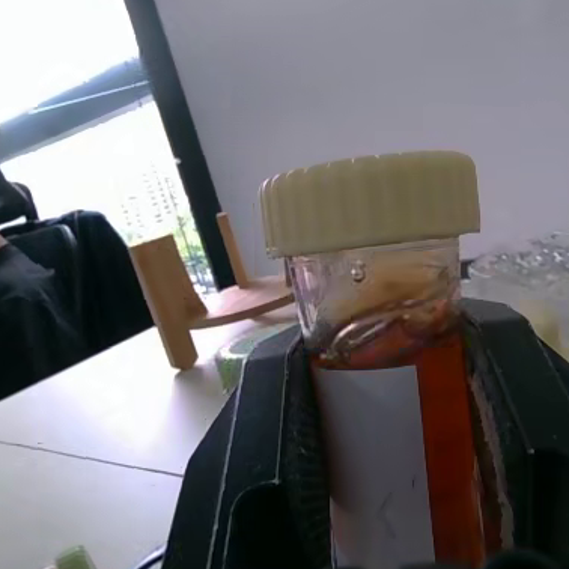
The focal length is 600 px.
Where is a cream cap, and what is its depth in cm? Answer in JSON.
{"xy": [345, 203], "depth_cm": 7.8}
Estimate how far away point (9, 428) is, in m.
0.59
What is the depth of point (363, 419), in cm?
8.7
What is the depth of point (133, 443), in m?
0.47
